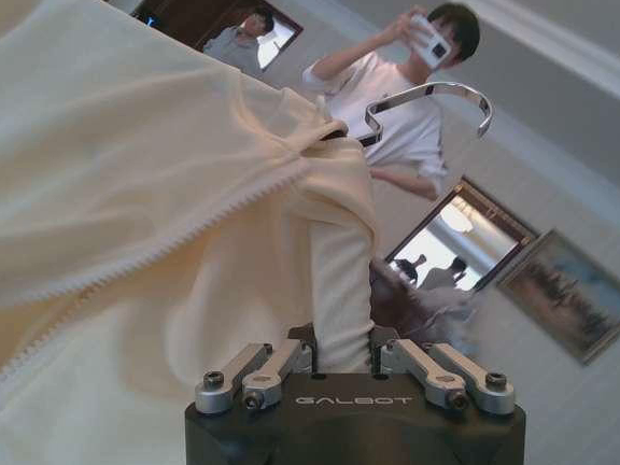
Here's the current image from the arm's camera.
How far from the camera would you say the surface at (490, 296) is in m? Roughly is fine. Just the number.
3.1
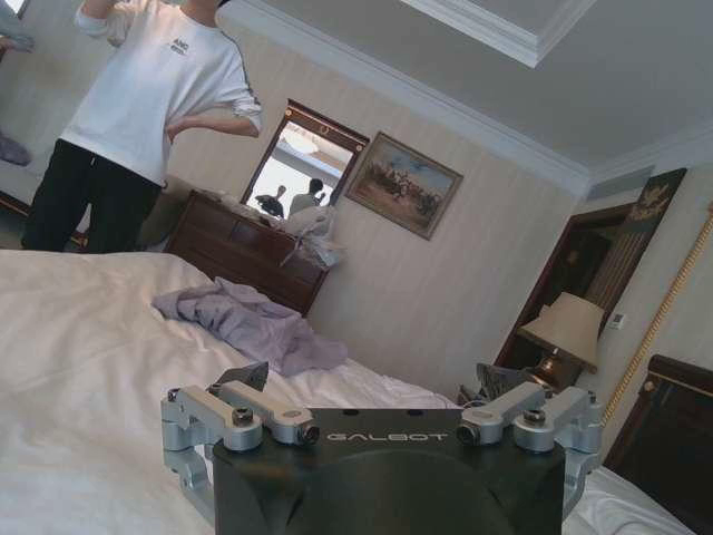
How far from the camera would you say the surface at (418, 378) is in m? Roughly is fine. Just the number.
3.6
